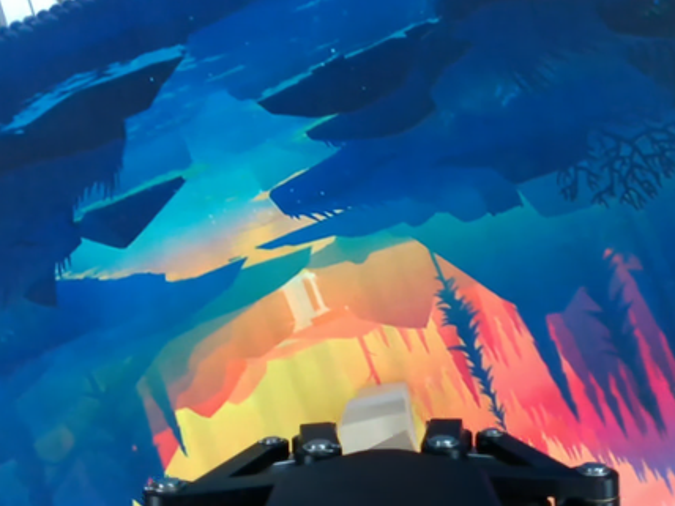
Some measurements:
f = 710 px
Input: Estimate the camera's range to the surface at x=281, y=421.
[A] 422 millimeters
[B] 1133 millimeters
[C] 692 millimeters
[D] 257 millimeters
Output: A
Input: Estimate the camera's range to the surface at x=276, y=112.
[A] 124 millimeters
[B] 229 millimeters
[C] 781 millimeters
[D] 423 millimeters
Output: D
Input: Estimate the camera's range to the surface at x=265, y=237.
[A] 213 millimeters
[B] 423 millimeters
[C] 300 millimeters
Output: B
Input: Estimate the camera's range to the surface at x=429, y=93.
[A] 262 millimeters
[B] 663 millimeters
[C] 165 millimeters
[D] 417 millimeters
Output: D
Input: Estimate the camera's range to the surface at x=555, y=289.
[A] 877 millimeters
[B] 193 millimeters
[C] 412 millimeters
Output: C
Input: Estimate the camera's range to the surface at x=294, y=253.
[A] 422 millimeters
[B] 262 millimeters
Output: A
